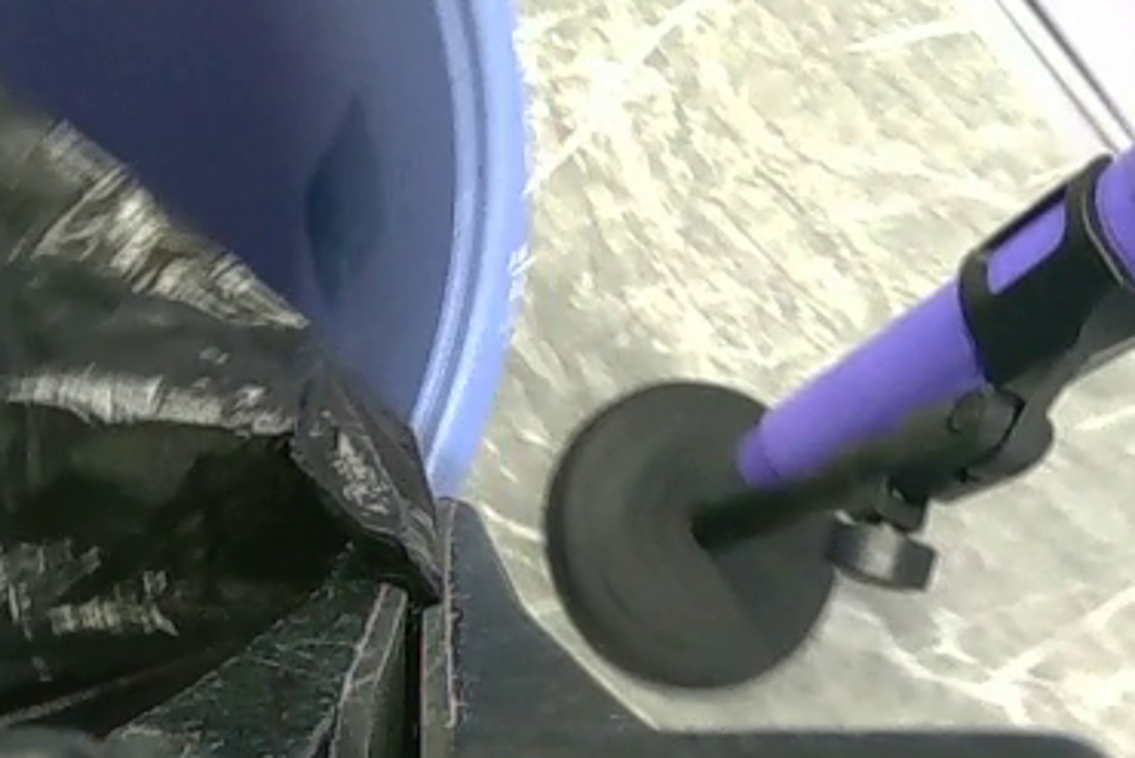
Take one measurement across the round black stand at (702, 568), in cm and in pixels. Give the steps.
Real span ≈ 11.2 cm
Edges: (601, 412), (768, 669)
Apparent span = √((768 - 601)² + (669 - 412)²) = 306 px
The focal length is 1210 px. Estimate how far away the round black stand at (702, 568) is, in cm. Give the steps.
Depth = focal length × real span / apparent span = 1210 × 11.2 / 306 = 44.3 cm
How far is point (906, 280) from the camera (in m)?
0.510
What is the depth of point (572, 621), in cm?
44.0
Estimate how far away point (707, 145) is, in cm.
50.4
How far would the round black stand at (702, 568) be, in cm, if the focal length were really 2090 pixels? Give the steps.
Depth = focal length × real span / apparent span = 2090 × 11.2 / 306 = 76.5 cm
